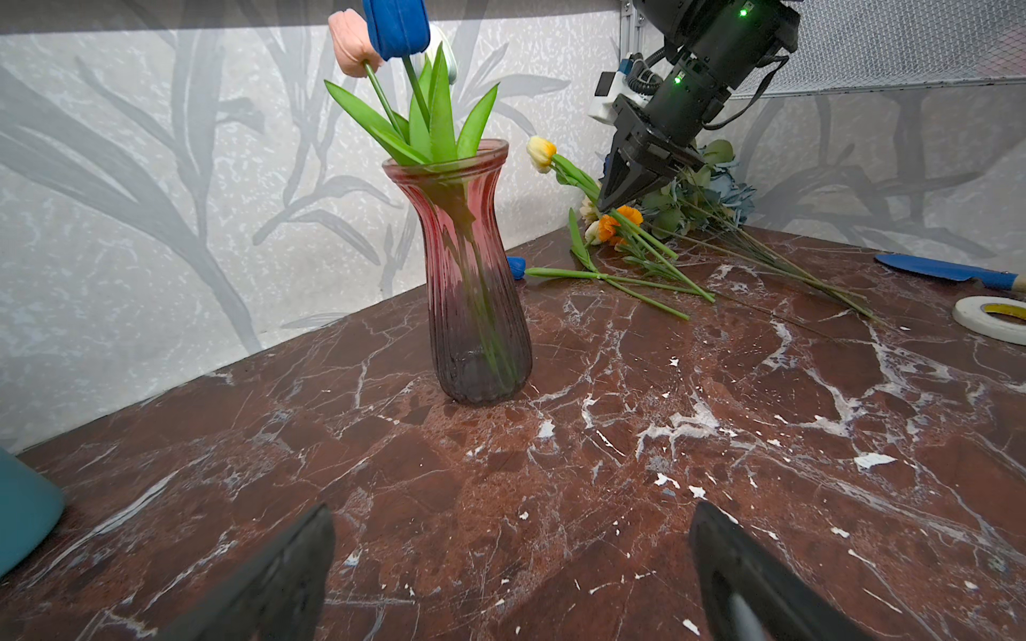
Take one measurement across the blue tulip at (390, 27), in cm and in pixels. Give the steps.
Physical size ~ 3.2 cm
Opposite edges: (369, 31), (427, 21)
Apparent size = sqrt((427 - 369)**2 + (31 - 21)**2) = 59 px
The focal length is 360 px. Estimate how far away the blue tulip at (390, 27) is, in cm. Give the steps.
Distance = focal length * physical size / apparent size = 360 * 3.2 / 59 = 19.5 cm
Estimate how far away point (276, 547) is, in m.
0.076
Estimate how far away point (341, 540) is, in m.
0.267
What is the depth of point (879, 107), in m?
0.513
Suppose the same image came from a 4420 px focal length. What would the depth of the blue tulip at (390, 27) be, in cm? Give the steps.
Distance = focal length * physical size / apparent size = 4420 * 3.2 / 59 = 239.7 cm
